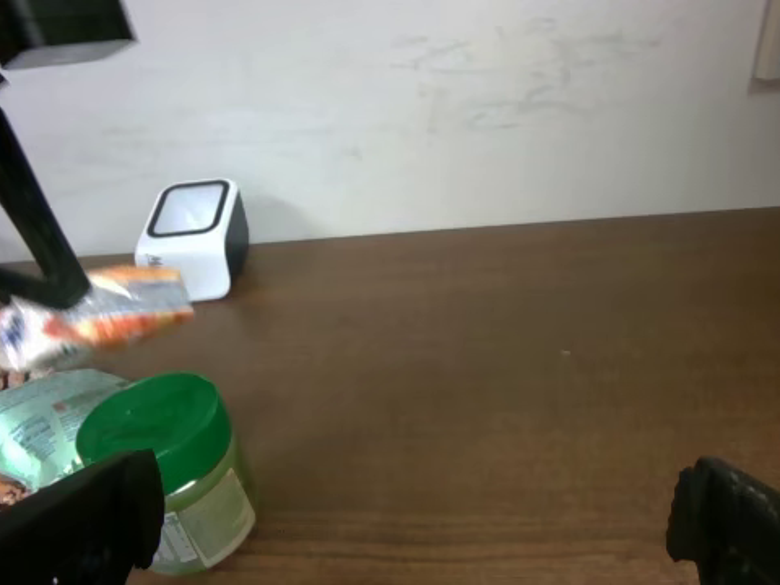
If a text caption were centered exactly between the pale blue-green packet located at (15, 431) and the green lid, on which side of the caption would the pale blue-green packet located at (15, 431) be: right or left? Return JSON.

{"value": "left"}

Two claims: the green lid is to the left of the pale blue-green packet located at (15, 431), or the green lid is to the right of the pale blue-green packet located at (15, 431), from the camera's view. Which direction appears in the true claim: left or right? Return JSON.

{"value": "right"}

